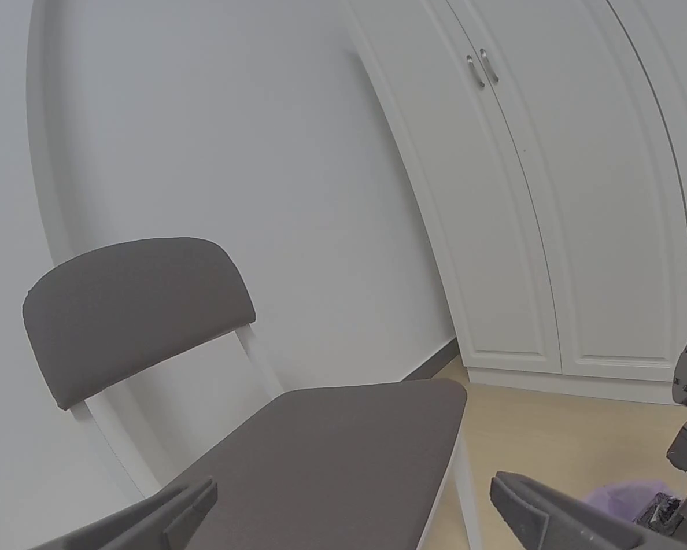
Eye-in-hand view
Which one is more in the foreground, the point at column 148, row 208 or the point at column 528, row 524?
The point at column 528, row 524

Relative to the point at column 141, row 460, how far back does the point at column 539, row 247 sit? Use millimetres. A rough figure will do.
376 mm

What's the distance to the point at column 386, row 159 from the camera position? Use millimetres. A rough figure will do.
1332 mm

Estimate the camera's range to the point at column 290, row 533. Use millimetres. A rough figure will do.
199 mm

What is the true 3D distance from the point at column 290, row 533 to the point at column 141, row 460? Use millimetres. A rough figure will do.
403 mm

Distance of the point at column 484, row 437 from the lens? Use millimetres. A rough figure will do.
777 mm

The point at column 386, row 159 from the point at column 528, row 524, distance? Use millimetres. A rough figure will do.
1417 mm

